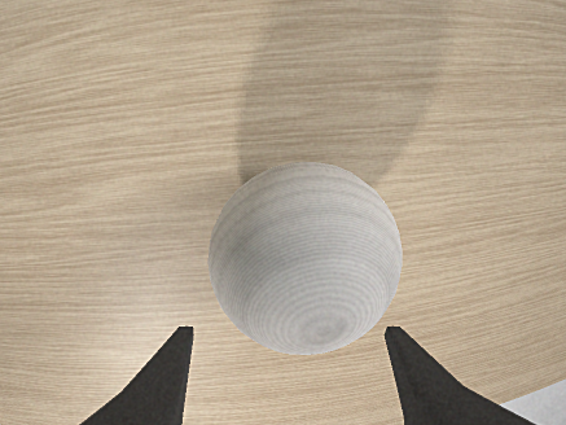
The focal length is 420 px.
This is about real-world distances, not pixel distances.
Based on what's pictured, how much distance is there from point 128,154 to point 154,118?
16mm

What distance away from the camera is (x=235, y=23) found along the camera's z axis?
0.109 m

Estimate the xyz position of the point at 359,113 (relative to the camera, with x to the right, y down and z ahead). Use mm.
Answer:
(25, -31, 130)

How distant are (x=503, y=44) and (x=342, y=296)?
0.101 meters

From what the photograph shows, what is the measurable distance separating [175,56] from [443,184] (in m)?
0.106

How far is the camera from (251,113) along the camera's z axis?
12.5 cm

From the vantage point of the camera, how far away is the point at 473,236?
16.8 cm

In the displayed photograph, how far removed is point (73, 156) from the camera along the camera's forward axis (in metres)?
0.125

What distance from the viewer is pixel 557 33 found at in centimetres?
12.1

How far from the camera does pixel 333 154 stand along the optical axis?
0.137 metres

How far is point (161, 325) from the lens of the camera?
174 mm

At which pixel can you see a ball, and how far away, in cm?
[305, 258], 9.5 cm

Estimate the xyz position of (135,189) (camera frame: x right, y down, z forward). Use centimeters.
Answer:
(-5.0, -0.7, 13.5)

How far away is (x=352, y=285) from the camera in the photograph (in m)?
0.097
